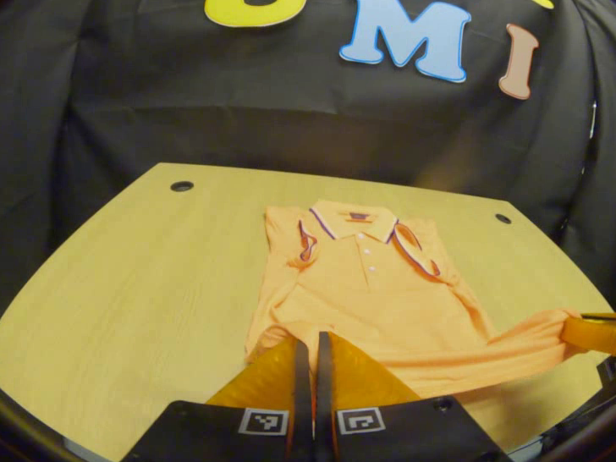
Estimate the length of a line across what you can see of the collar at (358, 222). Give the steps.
True span ≈ 16.4 cm
Opposite edges: (314, 217), (393, 227)
Span in pixels = √((393 - 314)² + (227 - 217)²) = 80 px
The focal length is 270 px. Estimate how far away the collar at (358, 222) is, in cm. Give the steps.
Distance from the camera = focal length × true span / span in pixels = 270 × 16.4 / 80 = 55.4 cm
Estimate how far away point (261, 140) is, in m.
0.763
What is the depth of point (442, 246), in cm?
50.1
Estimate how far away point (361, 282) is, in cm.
39.3
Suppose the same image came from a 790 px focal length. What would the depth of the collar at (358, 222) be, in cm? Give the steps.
Distance from the camera = focal length × true span / span in pixels = 790 × 16.4 / 80 = 161.9 cm
